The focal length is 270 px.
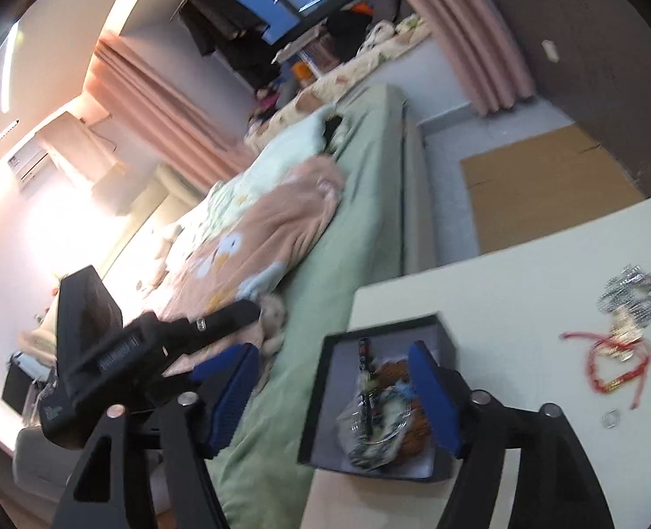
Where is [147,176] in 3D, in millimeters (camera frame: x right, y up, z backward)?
(-1658, 831, -2021)

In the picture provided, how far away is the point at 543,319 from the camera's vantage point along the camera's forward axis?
16.5cm

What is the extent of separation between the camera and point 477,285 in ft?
0.757

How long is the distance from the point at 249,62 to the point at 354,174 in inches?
71.33

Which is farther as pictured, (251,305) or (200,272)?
(200,272)

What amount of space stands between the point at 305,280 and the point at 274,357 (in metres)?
0.138

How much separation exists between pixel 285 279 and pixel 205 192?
2.146 metres

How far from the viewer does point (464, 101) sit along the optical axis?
1251 mm

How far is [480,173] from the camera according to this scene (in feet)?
3.227

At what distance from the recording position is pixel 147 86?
1.355 m

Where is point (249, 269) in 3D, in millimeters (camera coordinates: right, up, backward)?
(-130, -7, -449)

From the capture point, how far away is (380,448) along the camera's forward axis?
0.515 ft

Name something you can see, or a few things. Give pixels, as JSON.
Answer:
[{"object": "red cord bracelet", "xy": [613, 364]}, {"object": "small ring", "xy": [610, 421]}]

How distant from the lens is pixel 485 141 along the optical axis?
109.1 centimetres

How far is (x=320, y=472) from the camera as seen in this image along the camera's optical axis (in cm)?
20.2

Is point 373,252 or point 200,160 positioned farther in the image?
point 200,160

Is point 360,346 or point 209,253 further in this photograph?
point 209,253

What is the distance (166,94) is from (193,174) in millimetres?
794
